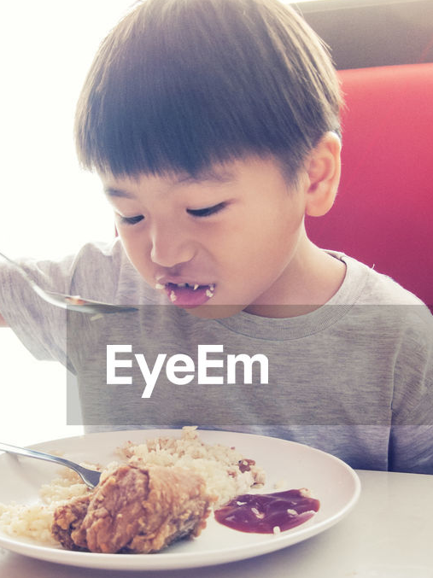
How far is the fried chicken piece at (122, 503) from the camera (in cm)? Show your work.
Edge pixels: (55, 510), (211, 510)
Actual size ~ 10.8 cm
Apparent size = 211 - 55 = 156 px
Focal length ~ 700 px
Depth = focal length * actual size / apparent size = 700 * 10.8 / 156 = 48.5 cm
